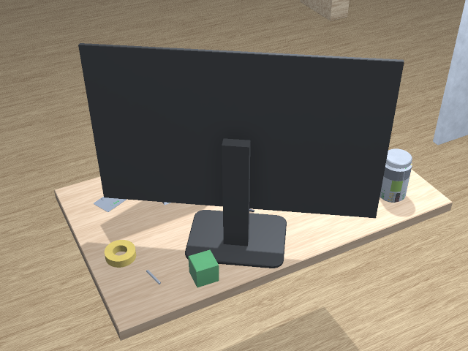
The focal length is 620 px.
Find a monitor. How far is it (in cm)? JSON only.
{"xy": [241, 137], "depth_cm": 124.9}
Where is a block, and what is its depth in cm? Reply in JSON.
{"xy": [203, 268], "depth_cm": 128.3}
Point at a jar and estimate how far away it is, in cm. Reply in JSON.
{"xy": [396, 175], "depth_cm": 147.1}
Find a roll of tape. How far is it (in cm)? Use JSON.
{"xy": [120, 259], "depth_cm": 134.9}
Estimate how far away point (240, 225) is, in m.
1.36
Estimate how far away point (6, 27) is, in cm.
445.0
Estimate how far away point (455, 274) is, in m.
2.52
